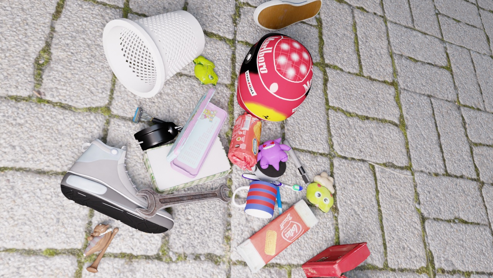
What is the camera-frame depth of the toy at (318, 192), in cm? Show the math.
Edges: (323, 171), (324, 212)
Physical size across the line of sight ~ 11.9 cm
Size in pixels = sqrt((324 - 323)**2 + (212 - 171)**2) = 41 px
Focal length ~ 350 px
Distance from the camera = focal length * physical size / size in pixels = 350 * 11.9 / 41 = 101.6 cm
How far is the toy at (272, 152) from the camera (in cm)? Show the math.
Edges: (258, 148), (291, 148)
Physical size across the line of sight ~ 8.7 cm
Size in pixels = 291 - 258 = 33 px
Distance from the camera = focal length * physical size / size in pixels = 350 * 8.7 / 33 = 92.3 cm
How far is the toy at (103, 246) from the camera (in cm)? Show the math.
Edges: (109, 225), (86, 269)
Physical size across the line of sight ~ 10.6 cm
Size in pixels = sqrt((109 - 86)**2 + (269 - 225)**2) = 50 px
Distance from the camera = focal length * physical size / size in pixels = 350 * 10.6 / 50 = 74.2 cm
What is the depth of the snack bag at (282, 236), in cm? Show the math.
Edges: (244, 260), (311, 211)
Physical size across the line of sight ~ 21.6 cm
Size in pixels = sqrt((311 - 244)**2 + (260 - 211)**2) = 83 px
Distance from the camera = focal length * physical size / size in pixels = 350 * 21.6 / 83 = 91.1 cm
